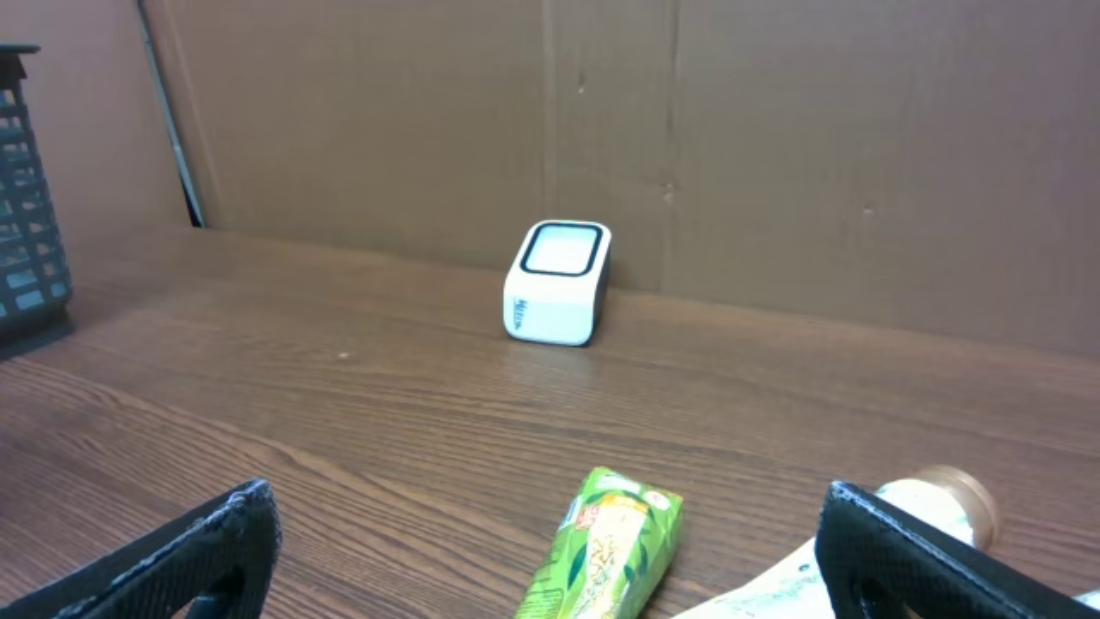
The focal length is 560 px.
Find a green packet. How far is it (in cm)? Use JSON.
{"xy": [605, 549], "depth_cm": 26.7}
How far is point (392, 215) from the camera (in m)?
0.781
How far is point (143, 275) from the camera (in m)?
0.751
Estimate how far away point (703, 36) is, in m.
0.526
